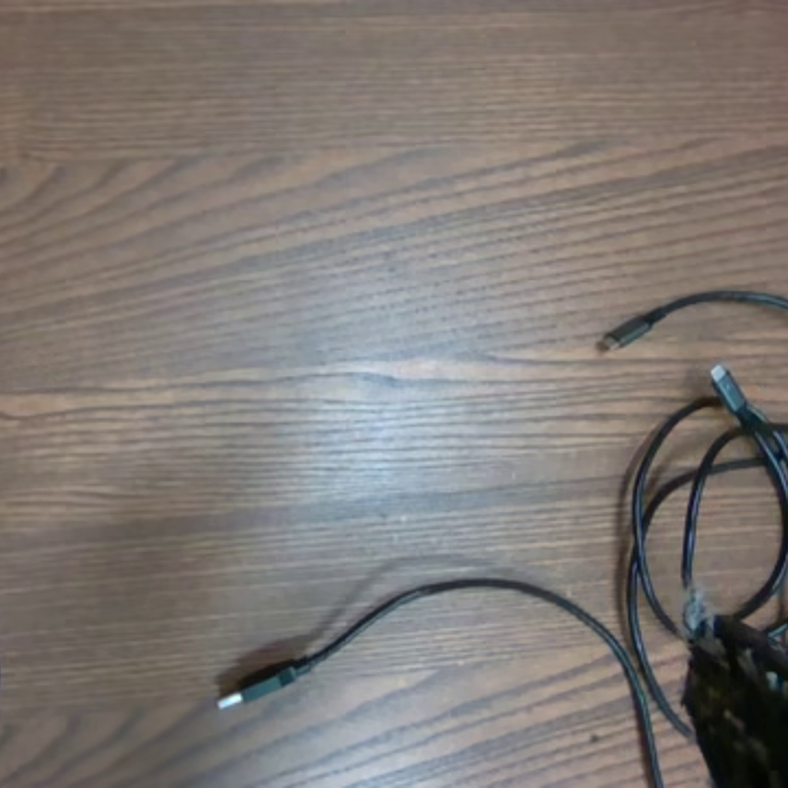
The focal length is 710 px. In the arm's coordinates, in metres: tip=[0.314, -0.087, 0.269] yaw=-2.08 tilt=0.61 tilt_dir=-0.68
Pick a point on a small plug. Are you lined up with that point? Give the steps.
Small plug: at (281, 675)
Spot straight below the gripper: (279, 536)
Gap right in the image: about 0.002 m
Gap up in the image: about -0.067 m
Image right, in the arm's axes = (cos(yaw), sin(yaw)) = (cos(-2.08), sin(-2.08)) = (-0.487, -0.873)
Image up, in the arm's axes = (-sin(yaw), cos(yaw)) = (0.873, -0.487)
Move = gap right * image right + gap up * image up = 0.002 * (-0.487, -0.873) + (-0.067) * (0.873, -0.487) = (-0.059, 0.031) m
Goal = tip + move = (0.314, -0.087) + (-0.059, 0.031) = (0.255, -0.056) m
Distance to move = sqrt((-0.059)^2 + 0.031^2) = 0.067 m
Lined up (within 0.02 m)? 0.067 >= 0.02, so no
